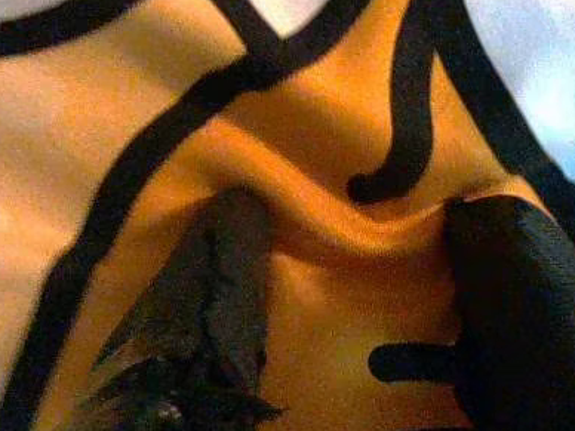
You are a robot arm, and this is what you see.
Prompt: depth of the spot at pixel [535, 105]
Report lengths in inches.
Response: 3.6

Prompt: Can you tell me which is farther away, the spot at pixel [340, 113] or the spot at pixel [565, 273]?
Response: spot at pixel [340, 113]

Prompt: please estimate depth for the spot at pixel [58, 293]
Report lengths in inches.
Response: 4.0

Prompt: Need depth of the spot at pixel [541, 57] from the camera. Report lengths in inches.
Response: 3.5

Prompt: Is the spot at pixel [228, 94] less than 6.8 in from the camera? Return a boolean.
Response: true

